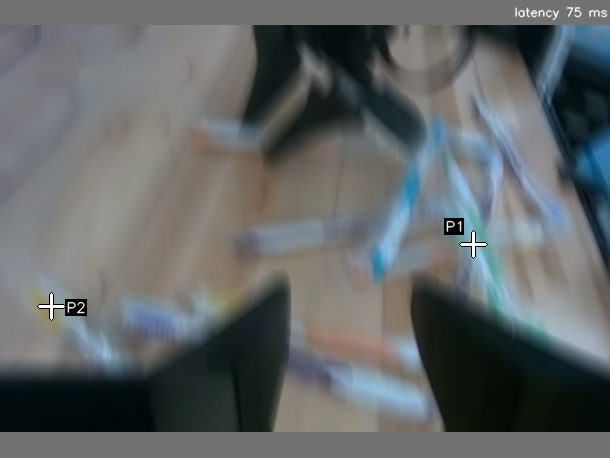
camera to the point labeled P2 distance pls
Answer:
The distance between the lens and the point labeled P2 is 0.177 m.
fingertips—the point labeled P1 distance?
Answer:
Distance from the claw tips to the point labeled P1 is estimated at 0.188 m.
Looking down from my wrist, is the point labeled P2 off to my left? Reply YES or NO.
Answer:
YES
